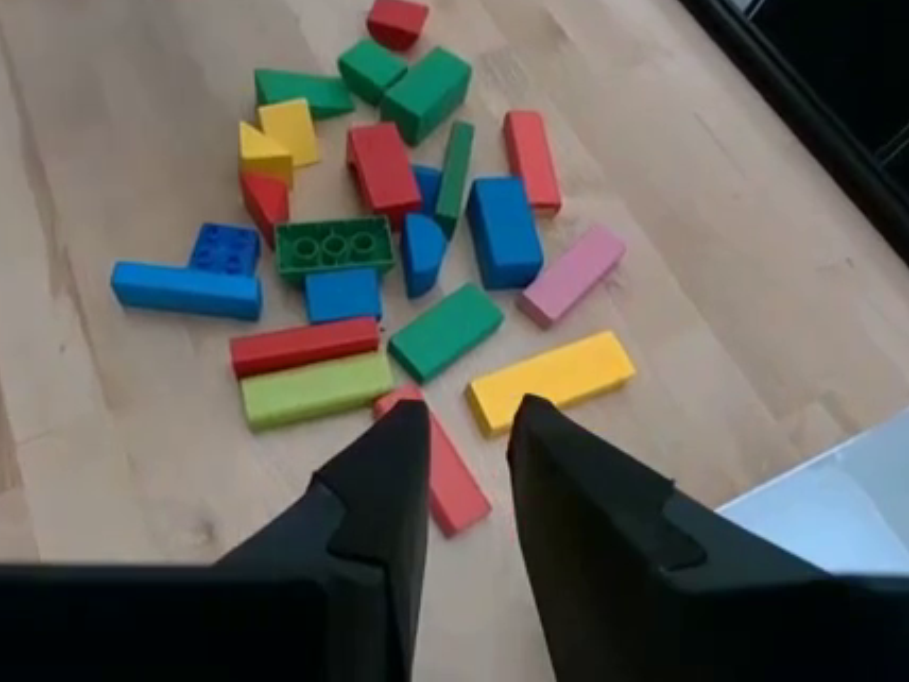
Q1. What's the actual width across the green block at (x=461, y=319), in mm? Just the number.
A1. 30

Q2. What's the depth to the pink bar at (x=580, y=268), in mm? Just the number.
A2. 403

